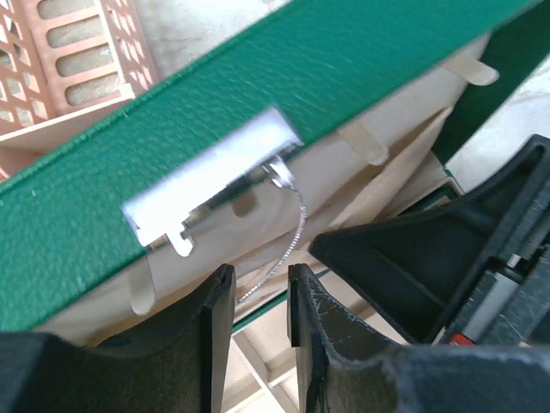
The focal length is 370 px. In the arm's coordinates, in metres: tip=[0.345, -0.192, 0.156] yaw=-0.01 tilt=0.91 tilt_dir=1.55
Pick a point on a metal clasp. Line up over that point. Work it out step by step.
Metal clasp: at (212, 177)
Where the gripper would land: (269, 263)
Gap right in the picture ~ -0.006 m
Gap up in the picture ~ 0.024 m
Picture right, in the arm's axes = (cos(yaw), sin(yaw)) = (cos(-0.01), sin(-0.01)) = (1.000, -0.010)
Picture up, in the arm's axes = (-sin(yaw), cos(yaw)) = (0.010, 1.000)
Move = gap right * picture right + gap up * picture up = -0.006 * (1.000, -0.010) + 0.024 * (0.010, 1.000) = (-0.006, 0.024) m
Target = tip + move = (0.345, -0.192) + (-0.006, 0.024) = (0.339, -0.168) m
Distance to move = sqrt((-0.006)**2 + 0.024**2) = 0.025 m
Lined up before moving (within 0.02 m)? 0.025 >= 0.02, so no
